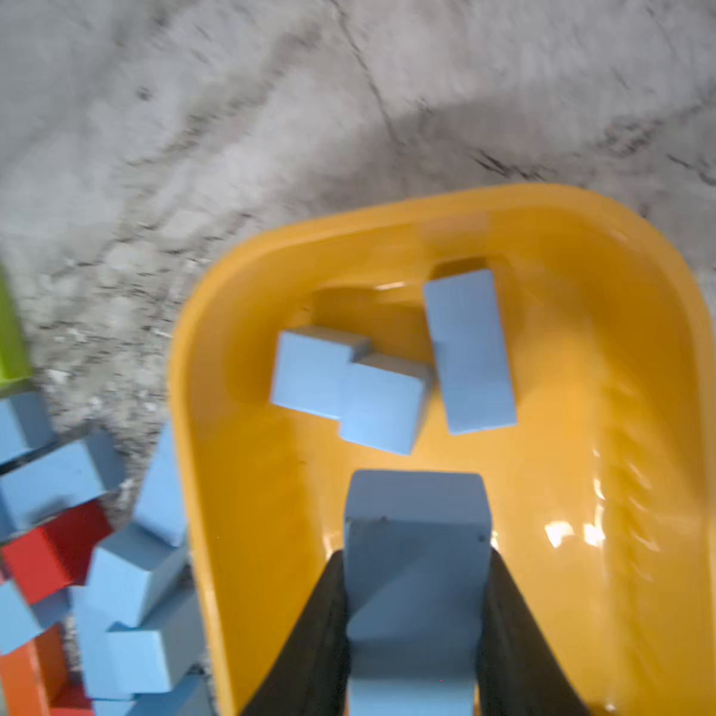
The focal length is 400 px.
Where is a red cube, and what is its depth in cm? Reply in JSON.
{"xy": [49, 555], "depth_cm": 19.5}
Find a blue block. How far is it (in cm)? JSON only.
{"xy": [463, 314], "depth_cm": 16.2}
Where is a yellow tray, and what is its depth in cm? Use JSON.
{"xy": [602, 475], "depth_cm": 17.2}
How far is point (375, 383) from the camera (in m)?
0.155
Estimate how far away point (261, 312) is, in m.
0.158
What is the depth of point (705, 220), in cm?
16.1
